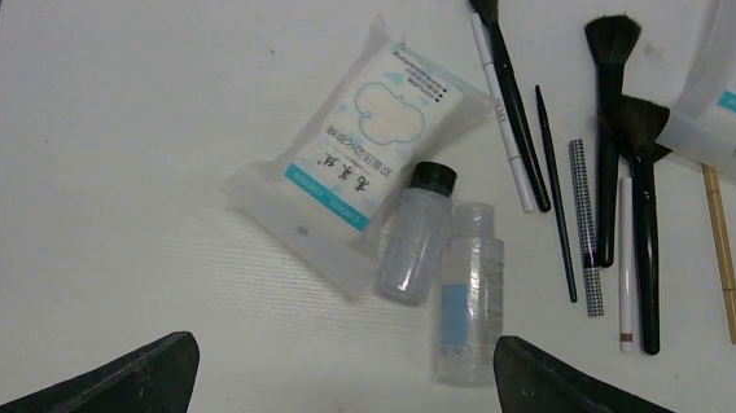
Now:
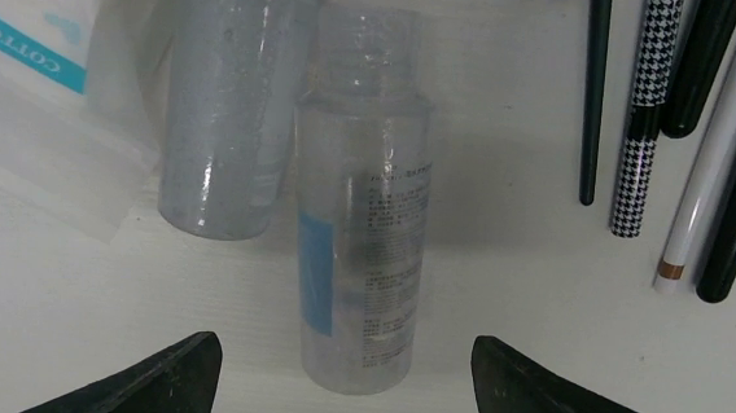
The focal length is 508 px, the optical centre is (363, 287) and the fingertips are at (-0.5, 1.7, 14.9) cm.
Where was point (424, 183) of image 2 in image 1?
[502, 271]
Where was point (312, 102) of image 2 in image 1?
[453, 238]
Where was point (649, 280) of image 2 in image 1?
[618, 344]
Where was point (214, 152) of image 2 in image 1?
[415, 255]
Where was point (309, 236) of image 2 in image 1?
[452, 294]
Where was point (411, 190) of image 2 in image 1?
[498, 272]
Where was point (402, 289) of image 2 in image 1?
[497, 321]
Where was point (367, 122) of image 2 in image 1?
[479, 241]
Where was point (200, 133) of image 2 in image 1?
[410, 248]
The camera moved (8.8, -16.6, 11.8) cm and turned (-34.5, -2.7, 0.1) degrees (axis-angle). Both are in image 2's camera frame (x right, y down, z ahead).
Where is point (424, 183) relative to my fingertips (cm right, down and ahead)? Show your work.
Same point in image 1: (502, 271)
Lens distortion: small
Without the rotation = (502, 271) rotated by (34.5, 2.7, -0.1) degrees = (566, -90)
Shift in y = -90 - 183 = -273 px
Pixels from centre = -90 - 287 = -377 px
Depth = (focal length * move down - pixels from centre * move ahead) / shift = (508 * (-16.6) - (-377) * 11.8) / (-273) = (-8432.8 - (-4448.6)) / (-273) = -3984.2 / (-273) = 14.6 cm
Right of the camera = (x - centre x) * depth / focal length = (424 - 363) * 14.6 / 508 = 1.8 cm
Down from the camera = (y - centre y) * depth / focal length = (183 - 287) * 14.6 / 508 = -3.0 cm
Offset = (right, down, depth) - fingertips = (1.8, -3.0, 14.6) - (-0.5, 1.7, 14.9) = (2.3, -4.7, -0.3) cm
Would the fingertips close on that exact spot? no
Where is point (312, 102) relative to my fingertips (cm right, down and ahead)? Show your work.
Same point in image 1: (453, 238)
Lens distortion: small
Without the rotation = (453, 238) rotated by (34.5, 2.7, -0.1) degrees = (509, -143)
Shift in y = -143 - 102 = -245 px
Pixels from centre = -143 - 287 = -430 px
Depth = (focal length * move down - pixels from centre * move ahead) / shift = (508 * (-16.6) - (-430) * 11.8) / (-245) = (-8432.8 - (-5074)) / (-245) = -3358.8 / (-245) = 13.7 cm
Right of the camera = (x - centre x) * depth / focal length = (312 - 363) * 13.7 / 508 = -1.4 cm
Down from the camera = (y - centre y) * depth / focal length = (102 - 287) * 13.7 / 508 = -5.0 cm
Offset = (right, down, depth) - fingertips = (-1.4, -5.0, 13.7) - (-0.5, 1.7, 14.9) = (-0.9, -6.7, -1.2) cm
Would the fingertips close on that exact spot? no
